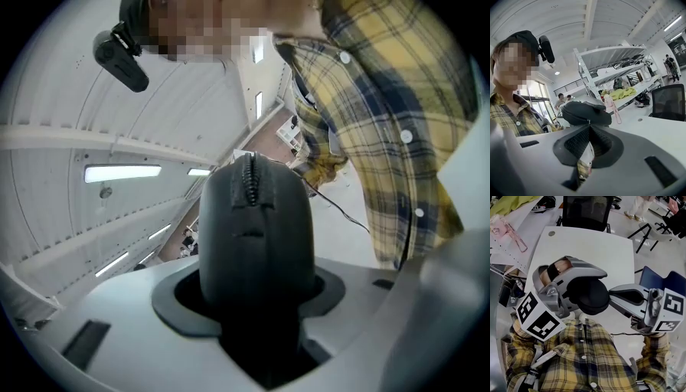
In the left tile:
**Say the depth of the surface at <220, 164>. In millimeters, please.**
4741 millimeters

